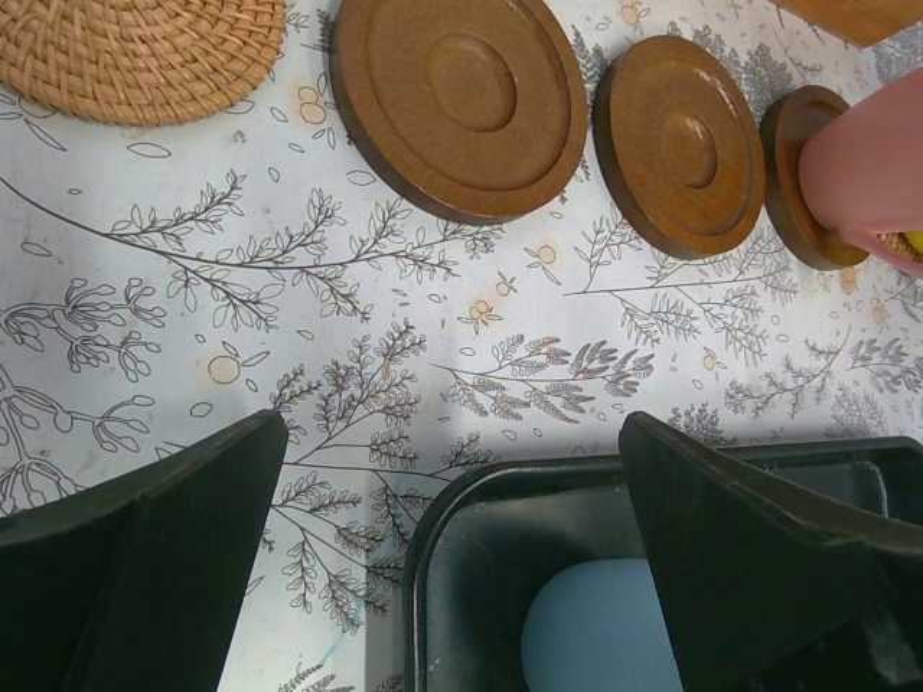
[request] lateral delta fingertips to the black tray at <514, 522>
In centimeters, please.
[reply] right by 2.3 centimeters
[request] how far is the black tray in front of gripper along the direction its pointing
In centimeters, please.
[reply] 0.6 centimeters
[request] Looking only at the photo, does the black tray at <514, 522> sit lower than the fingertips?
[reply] yes
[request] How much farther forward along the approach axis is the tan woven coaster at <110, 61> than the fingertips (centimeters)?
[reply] 8.6 centimeters
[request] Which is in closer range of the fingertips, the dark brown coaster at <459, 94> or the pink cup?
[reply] the dark brown coaster
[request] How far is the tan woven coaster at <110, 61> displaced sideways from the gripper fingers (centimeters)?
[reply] left by 9.8 centimeters
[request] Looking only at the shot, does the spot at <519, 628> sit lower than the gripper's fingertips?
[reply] yes
